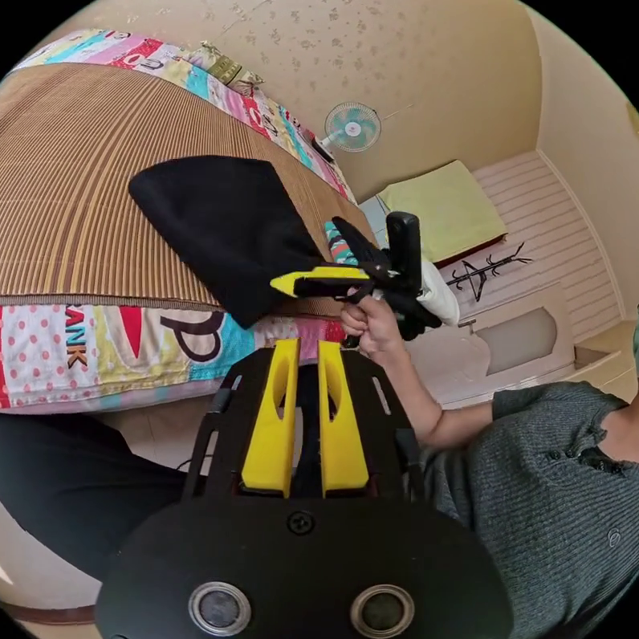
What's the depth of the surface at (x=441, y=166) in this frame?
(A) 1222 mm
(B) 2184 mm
B
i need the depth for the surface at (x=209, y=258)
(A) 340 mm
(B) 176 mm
A
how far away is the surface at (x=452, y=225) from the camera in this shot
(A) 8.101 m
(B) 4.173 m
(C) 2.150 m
C
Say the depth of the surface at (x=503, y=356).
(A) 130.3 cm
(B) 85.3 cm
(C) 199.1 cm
C
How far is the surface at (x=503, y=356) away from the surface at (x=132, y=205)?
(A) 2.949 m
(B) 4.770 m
A
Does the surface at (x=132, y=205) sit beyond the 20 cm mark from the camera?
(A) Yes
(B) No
A
